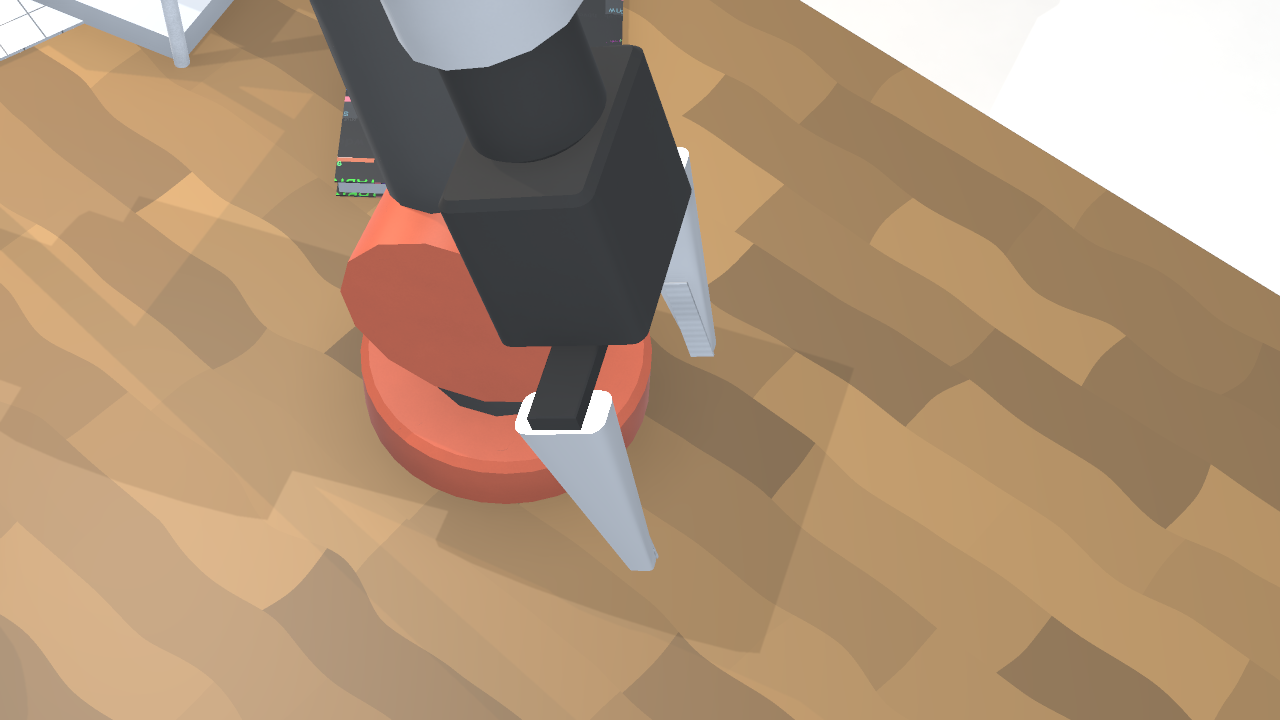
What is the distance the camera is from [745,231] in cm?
107.1

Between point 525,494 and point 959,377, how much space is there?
0.746ft

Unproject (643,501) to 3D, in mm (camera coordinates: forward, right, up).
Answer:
(975, 2, -67)

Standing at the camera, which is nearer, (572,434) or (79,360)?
(572,434)

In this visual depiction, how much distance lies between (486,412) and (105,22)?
0.348 m

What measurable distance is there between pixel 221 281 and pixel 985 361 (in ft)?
1.267

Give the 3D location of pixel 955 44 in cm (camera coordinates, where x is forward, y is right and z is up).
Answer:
(200.6, 30.7, 30.7)

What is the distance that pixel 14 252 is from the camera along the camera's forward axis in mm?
1045

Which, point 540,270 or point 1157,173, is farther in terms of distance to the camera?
point 1157,173

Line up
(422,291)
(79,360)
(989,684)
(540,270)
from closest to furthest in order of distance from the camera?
(540,270) < (422,291) < (989,684) < (79,360)

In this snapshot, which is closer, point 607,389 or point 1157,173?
point 607,389

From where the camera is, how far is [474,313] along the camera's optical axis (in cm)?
86.3

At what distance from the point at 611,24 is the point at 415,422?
29.3 centimetres

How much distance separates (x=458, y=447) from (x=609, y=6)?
31.3cm

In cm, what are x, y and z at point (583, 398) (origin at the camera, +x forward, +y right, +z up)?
(58.2, -1.6, -1.1)

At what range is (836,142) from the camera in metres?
1.108

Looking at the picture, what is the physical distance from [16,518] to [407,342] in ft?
0.701

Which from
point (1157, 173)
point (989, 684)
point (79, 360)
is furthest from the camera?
point (1157, 173)

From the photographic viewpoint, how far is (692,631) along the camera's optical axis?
3.074 ft

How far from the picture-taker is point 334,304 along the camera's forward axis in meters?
1.034

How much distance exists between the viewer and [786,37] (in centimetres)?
115.0

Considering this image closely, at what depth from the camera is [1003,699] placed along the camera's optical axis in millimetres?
923

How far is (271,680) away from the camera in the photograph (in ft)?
3.003
